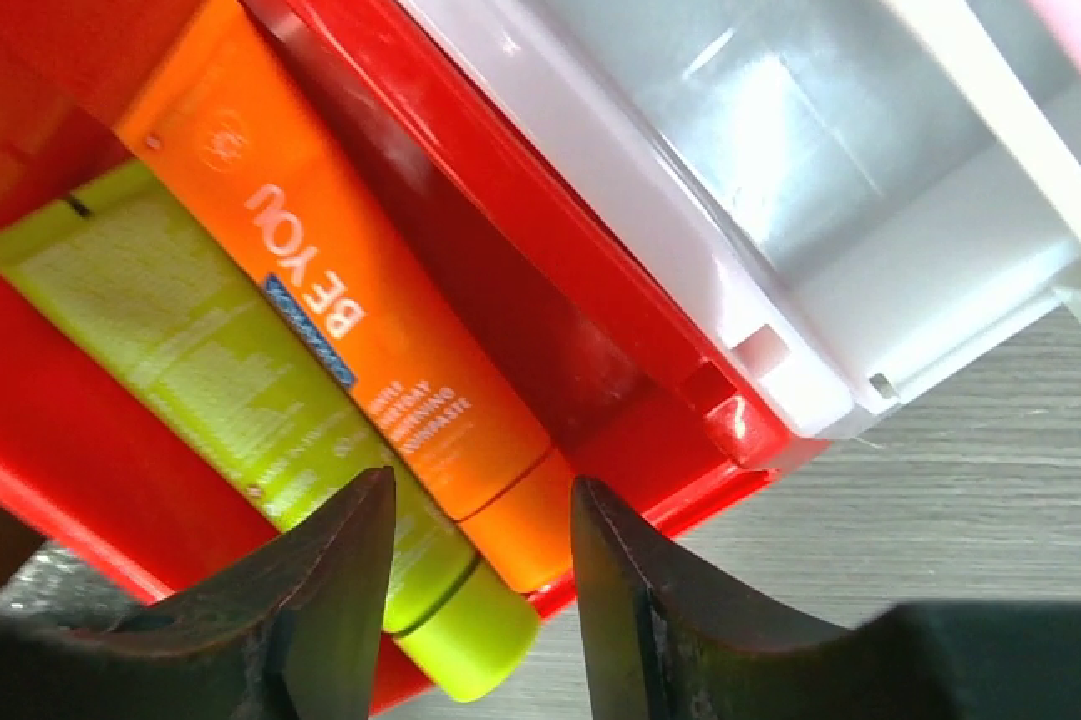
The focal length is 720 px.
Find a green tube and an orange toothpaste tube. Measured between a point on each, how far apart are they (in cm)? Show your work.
Green tube: pixel (111, 258), depth ≈ 16.4 cm
Orange toothpaste tube: pixel (219, 126), depth ≈ 16.6 cm
Difference across the image ≈ 3.9 cm
Depth difference = 16.6 − 16.4 = 0.2 cm
Distance = √(difference across the image² + depth difference²) = √(3.9² + 0.2²) = 3.9 cm
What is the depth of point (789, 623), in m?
0.07
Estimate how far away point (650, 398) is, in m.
0.19
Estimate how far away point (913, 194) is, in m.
0.17
